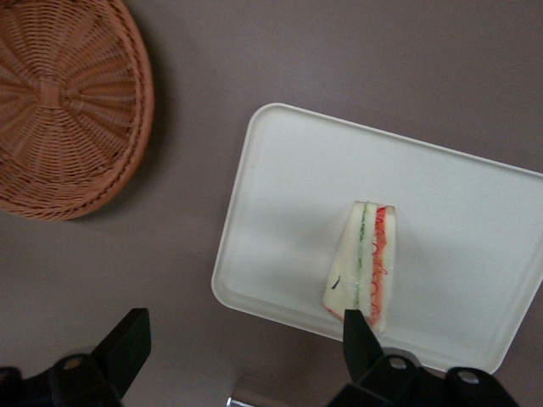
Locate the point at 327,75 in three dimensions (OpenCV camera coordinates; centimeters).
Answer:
(6.0, -15.1, 37.2)

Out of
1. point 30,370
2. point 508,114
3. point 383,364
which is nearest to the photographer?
point 383,364

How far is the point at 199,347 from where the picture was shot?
0.463m

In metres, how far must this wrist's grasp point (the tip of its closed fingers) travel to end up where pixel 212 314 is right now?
0.310

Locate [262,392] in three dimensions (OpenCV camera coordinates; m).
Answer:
(-0.016, 0.262, 0.466)

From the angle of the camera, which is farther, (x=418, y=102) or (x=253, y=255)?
(x=253, y=255)

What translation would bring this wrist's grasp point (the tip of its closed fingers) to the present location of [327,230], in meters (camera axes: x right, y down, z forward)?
(0.079, -0.025, 0.243)

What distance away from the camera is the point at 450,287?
40.2 centimetres

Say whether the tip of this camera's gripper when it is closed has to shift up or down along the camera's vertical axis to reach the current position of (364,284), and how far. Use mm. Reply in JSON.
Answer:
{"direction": "down", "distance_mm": 35}

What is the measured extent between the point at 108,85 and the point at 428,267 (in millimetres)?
442

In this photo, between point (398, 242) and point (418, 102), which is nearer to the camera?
point (418, 102)

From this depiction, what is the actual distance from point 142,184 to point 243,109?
0.162 meters

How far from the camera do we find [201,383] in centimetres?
47.5

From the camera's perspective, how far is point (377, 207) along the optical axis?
0.390m

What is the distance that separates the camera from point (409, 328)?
16.50 inches

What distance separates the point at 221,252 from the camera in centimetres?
42.5

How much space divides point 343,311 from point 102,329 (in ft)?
1.138

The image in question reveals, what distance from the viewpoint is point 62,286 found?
0.470m

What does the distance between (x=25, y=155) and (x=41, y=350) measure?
0.296 meters

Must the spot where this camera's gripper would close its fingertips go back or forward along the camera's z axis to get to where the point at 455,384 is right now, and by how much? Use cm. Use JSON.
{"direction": "back", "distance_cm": 7.1}

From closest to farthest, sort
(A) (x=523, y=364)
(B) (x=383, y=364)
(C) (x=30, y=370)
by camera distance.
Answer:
1. (B) (x=383, y=364)
2. (A) (x=523, y=364)
3. (C) (x=30, y=370)

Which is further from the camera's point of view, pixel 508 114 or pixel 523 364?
pixel 523 364

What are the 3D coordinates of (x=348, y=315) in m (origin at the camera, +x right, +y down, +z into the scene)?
(0.032, 0.047, 0.143)

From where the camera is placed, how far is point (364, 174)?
38.8 cm

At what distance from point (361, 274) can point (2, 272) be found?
506 mm

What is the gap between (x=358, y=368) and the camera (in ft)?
0.398

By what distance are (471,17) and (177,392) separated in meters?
0.604
